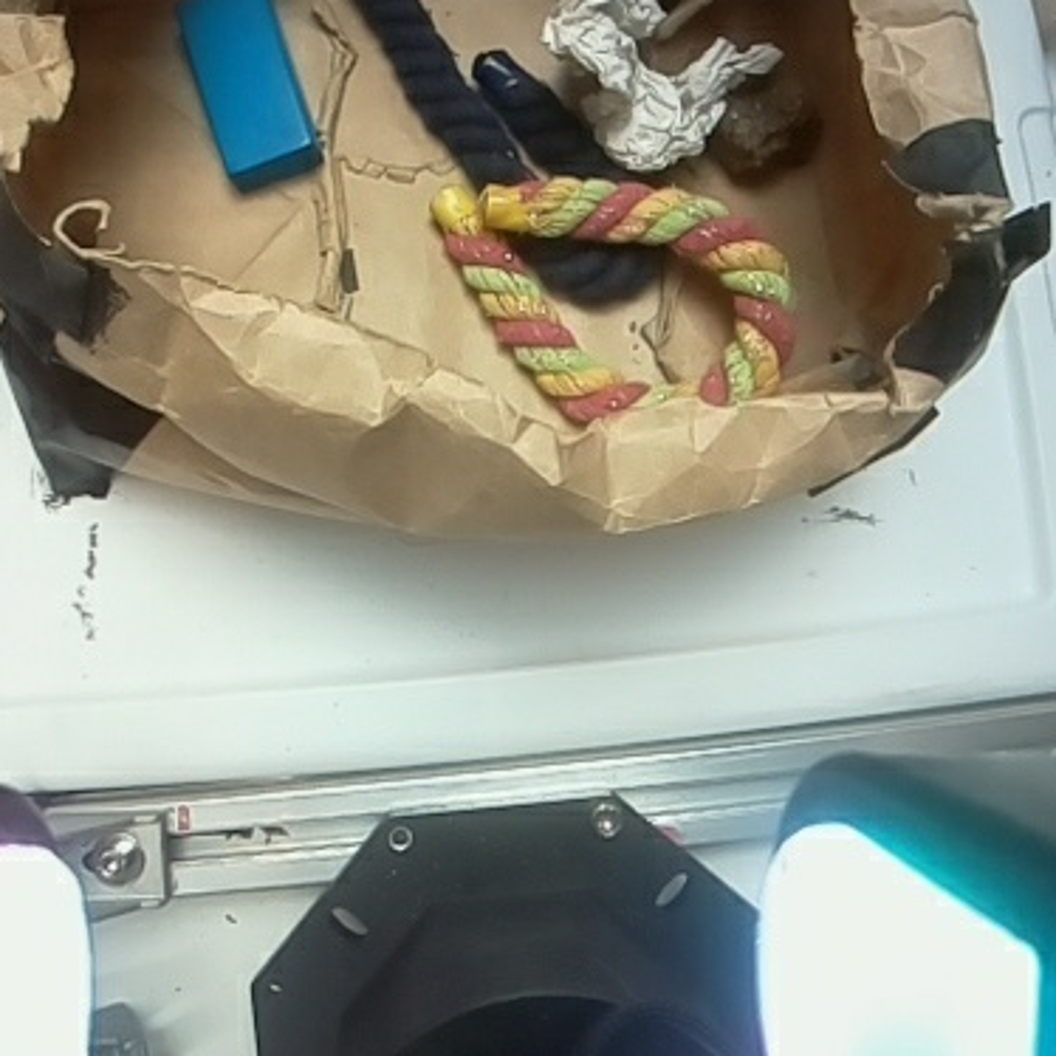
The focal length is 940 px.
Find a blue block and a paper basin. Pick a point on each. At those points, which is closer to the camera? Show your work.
Blue block: at (249, 77), depth ≈ 29.3 cm
Paper basin: at (360, 402), depth ≈ 19.5 cm
Compare the depths: 19.5 < 29.3
Closer: paper basin
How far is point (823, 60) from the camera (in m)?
0.27
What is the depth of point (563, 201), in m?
0.28
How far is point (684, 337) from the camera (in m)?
0.29
